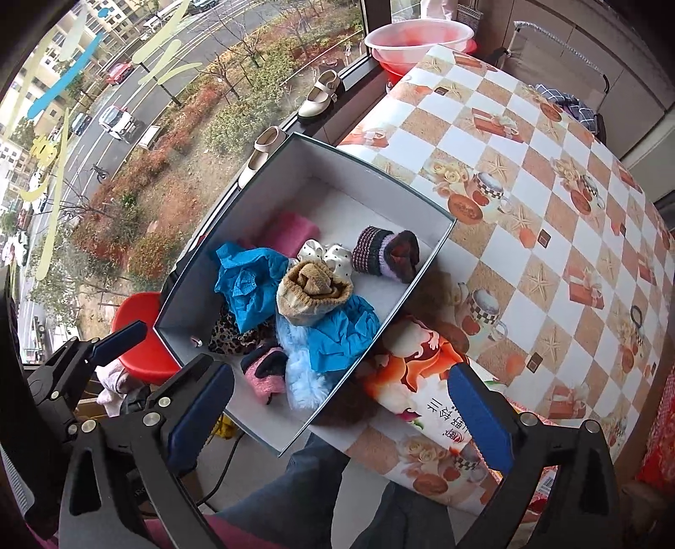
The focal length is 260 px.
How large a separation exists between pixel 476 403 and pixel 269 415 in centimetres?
25.9

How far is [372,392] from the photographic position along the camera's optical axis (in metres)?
0.241

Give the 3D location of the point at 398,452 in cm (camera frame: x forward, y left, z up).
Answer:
(28.2, -7.4, -21.0)

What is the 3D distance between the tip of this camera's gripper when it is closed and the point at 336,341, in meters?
0.119

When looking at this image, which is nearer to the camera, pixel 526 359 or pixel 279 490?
pixel 526 359

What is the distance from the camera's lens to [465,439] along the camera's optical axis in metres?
0.218

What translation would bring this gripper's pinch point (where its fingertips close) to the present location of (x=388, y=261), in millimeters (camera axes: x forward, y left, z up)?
(127, -47, 64)

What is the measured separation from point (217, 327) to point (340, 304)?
169mm

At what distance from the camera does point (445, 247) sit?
31.5 cm

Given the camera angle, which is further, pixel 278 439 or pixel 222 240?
pixel 222 240

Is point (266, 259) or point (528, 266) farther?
point (528, 266)

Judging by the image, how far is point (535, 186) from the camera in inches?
11.90

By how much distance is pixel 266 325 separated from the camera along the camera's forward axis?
30.1cm

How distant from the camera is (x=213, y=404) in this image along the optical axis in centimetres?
8.1

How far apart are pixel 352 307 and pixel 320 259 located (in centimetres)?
6.7

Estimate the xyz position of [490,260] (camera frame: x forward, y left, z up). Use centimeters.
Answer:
(30.3, -19.8, 3.8)

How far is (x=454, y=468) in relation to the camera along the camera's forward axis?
26.5 cm

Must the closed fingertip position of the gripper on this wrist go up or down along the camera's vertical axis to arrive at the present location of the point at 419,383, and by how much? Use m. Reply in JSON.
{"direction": "down", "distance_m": 0.056}

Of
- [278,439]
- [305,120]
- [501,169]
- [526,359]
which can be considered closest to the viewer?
[278,439]

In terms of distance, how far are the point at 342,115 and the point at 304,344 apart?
985mm

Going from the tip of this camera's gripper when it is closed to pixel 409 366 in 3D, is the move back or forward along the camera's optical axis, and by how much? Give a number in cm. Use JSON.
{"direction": "forward", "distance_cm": 10.9}

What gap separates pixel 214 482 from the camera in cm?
84.1

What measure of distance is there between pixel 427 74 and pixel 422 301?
17.33 inches

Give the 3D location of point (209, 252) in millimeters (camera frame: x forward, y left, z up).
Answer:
(268, 150, 42)

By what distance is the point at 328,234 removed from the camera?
13.23 inches

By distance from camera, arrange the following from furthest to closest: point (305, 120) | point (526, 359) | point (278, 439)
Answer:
point (305, 120) → point (526, 359) → point (278, 439)

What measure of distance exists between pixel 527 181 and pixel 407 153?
20.0 cm
